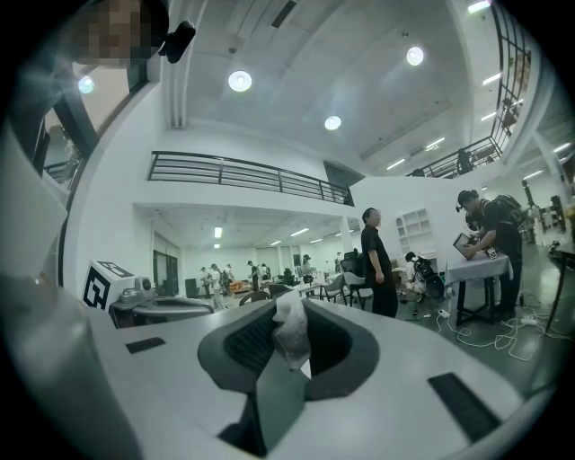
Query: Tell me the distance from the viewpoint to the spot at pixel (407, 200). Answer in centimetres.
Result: 363.1 centimetres.
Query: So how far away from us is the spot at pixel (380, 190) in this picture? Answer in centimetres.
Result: 450.4 centimetres.
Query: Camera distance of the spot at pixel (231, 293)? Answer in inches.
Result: 243.7 inches.
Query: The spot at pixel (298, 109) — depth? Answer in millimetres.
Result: 3705 millimetres.
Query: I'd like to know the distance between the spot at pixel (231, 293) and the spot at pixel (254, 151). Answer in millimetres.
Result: 6355 millimetres.
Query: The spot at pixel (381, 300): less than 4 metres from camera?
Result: Yes.
